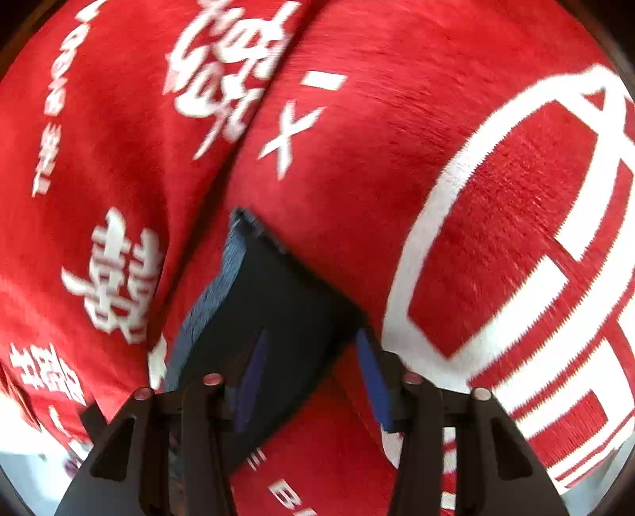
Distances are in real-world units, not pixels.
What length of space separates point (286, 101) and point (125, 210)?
0.227m

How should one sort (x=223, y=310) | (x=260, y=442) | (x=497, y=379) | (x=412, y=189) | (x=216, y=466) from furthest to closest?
(x=223, y=310) > (x=260, y=442) > (x=412, y=189) > (x=497, y=379) > (x=216, y=466)

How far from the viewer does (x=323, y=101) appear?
16.0 cm

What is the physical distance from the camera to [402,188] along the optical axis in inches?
4.89

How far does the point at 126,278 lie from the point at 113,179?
0.443 ft

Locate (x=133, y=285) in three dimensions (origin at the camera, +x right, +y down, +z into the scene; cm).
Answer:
(-24.7, 2.1, 27.1)

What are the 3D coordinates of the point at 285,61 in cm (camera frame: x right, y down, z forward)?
(-2.9, -22.4, 19.0)

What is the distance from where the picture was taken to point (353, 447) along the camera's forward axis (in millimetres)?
136

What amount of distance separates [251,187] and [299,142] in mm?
70

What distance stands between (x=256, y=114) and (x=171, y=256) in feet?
0.652

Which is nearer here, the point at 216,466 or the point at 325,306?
the point at 216,466

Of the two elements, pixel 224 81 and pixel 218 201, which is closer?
pixel 224 81

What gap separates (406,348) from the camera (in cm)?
12.6

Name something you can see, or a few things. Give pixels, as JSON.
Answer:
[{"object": "big white ring design", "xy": [496, 246]}, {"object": "pants", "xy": [278, 302]}]

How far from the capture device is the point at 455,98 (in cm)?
9.1

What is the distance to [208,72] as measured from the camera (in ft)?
0.567

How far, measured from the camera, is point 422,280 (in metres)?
0.120

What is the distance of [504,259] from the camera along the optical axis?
86mm
